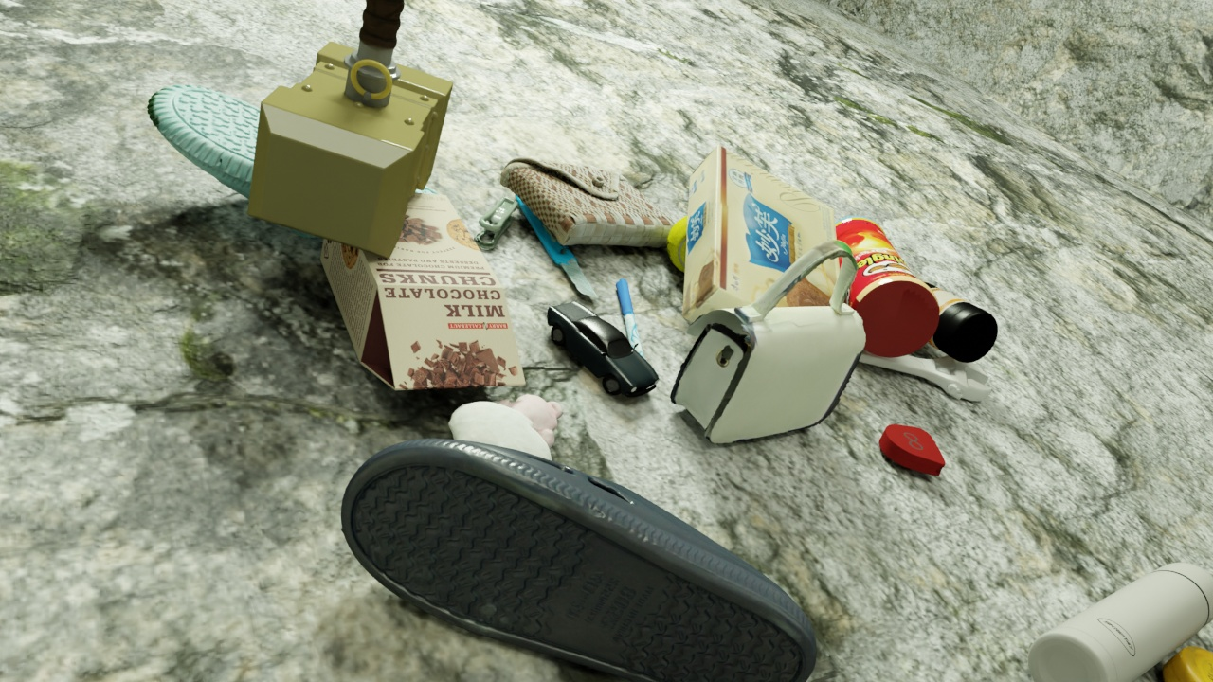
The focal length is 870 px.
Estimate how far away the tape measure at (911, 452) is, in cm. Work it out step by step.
Opposite edges: (879, 443), (944, 460)
Real size across the view ≈ 6.0 cm
Size in the image = sqrt((944 - 879)^2 + (460 - 443)^2) = 67 px
Depth = focal length * real size / size in the image = 870 * 6.0 / 67 = 77.9 cm
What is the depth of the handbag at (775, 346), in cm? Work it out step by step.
Opposite edges: (671, 394), (850, 284)
Real size across the view ≈ 17.0 cm
Size in the image = sqrt((850 - 671)^2 + (394 - 284)^2) = 210 px
Depth = focal length * real size / size in the image = 870 * 17.0 / 210 = 70.4 cm
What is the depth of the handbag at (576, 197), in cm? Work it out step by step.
Opposite edges: (522, 200), (673, 221)
Real size across the view ≈ 16.2 cm
Size in the image = sqrt((673 - 522)^2 + (221 - 200)^2) = 152 px
Depth = focal length * real size / size in the image = 870 * 16.2 / 152 = 92.7 cm
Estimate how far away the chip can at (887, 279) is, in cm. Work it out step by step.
Opposite edges: (865, 218), (910, 354)
Real size across the view ≈ 15.7 cm
Size in the image = sqrt((910 - 865)^2 + (354 - 218)^2) = 143 px
Depth = focal length * real size / size in the image = 870 * 15.7 / 143 = 95.5 cm
